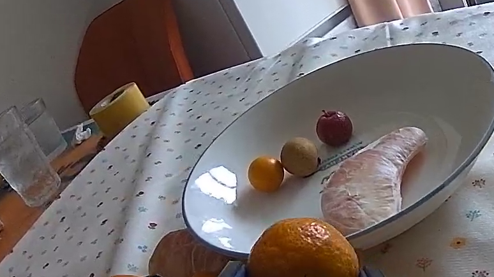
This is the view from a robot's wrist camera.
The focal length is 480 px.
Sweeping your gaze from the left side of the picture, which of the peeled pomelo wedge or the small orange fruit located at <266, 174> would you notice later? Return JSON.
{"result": "the peeled pomelo wedge"}
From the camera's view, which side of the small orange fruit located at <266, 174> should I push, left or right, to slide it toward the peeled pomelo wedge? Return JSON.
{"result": "left"}
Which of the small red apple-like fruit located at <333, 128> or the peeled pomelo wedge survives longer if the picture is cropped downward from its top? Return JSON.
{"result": "the peeled pomelo wedge"}
